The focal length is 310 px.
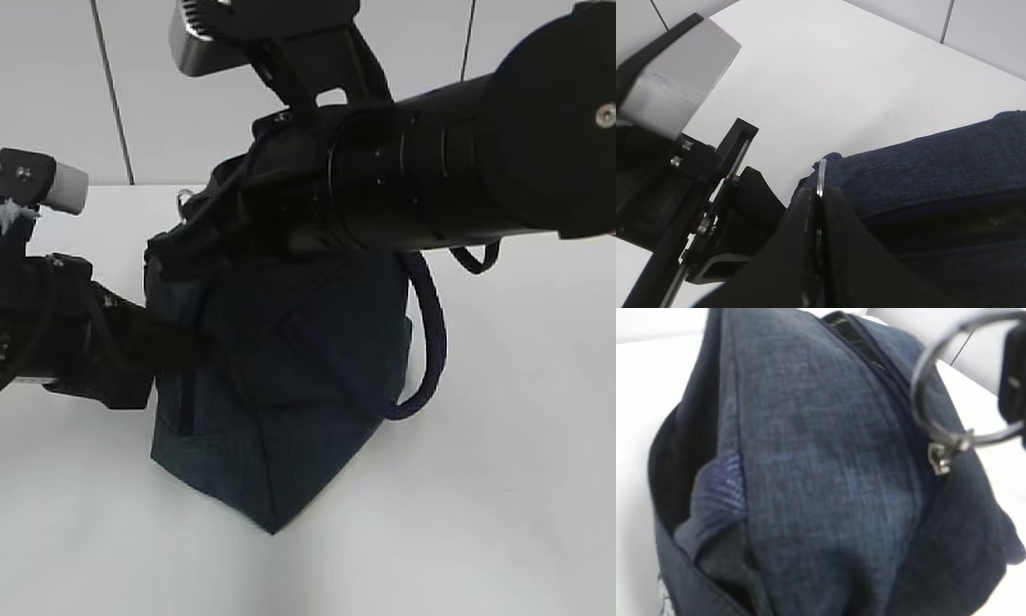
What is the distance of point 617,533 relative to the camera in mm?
220
